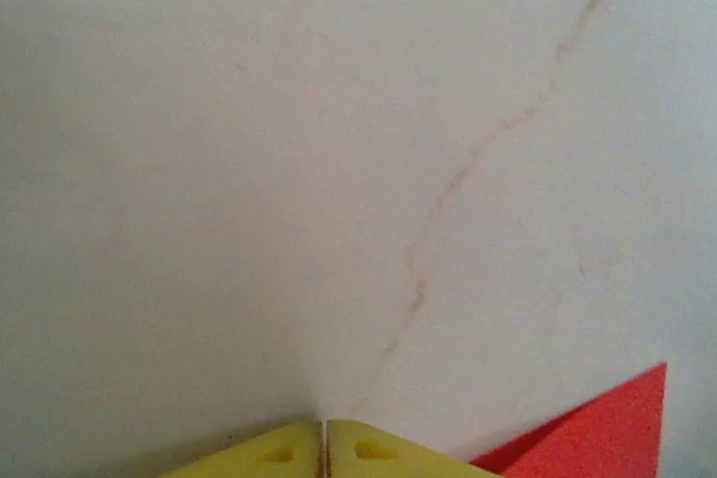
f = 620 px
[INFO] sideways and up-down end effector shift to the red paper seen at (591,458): Right: 6.1 centimetres, then down: 3.5 centimetres
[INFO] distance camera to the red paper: 13.7 centimetres
